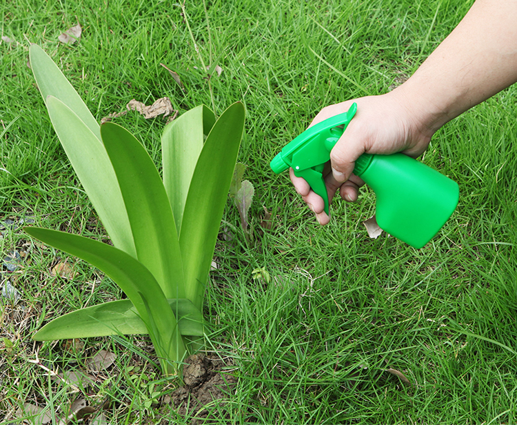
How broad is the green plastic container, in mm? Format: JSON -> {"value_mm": 66}
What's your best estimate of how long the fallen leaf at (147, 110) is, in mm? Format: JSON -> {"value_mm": 94}
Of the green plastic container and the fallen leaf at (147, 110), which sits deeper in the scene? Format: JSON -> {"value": "fallen leaf"}
